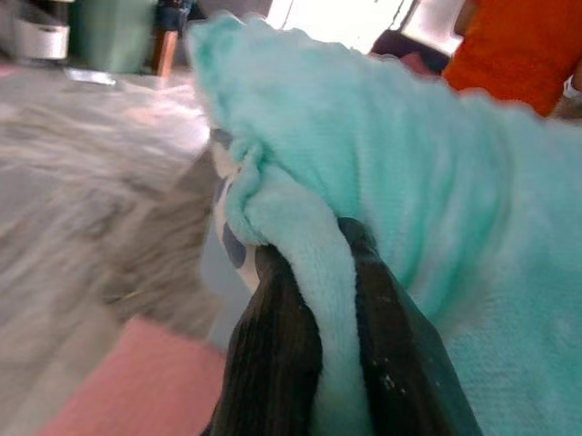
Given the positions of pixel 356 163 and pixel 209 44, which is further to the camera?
pixel 209 44

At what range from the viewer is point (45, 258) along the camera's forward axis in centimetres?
96.2

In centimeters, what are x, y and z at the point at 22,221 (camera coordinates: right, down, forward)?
(-76.0, 0.8, 102.4)

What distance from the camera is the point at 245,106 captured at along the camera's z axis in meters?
0.116

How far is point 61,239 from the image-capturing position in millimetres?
1024

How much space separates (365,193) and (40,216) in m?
1.219

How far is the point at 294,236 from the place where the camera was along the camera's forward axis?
0.071 m

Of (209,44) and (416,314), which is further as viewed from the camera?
(209,44)

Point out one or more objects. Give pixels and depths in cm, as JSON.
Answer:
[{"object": "turquoise pillow", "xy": [436, 201], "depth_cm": 10.6}]

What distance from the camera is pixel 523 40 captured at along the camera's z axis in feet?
2.954

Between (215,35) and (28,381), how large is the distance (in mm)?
917

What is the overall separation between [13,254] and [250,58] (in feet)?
3.542

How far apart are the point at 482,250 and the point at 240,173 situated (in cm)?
6.8

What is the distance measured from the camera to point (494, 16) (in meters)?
0.918

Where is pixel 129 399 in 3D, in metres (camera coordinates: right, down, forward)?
(-0.202, 0.223, 0.451)

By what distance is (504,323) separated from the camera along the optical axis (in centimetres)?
8.4

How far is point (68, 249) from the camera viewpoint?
1.010 metres

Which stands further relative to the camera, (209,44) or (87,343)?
(87,343)
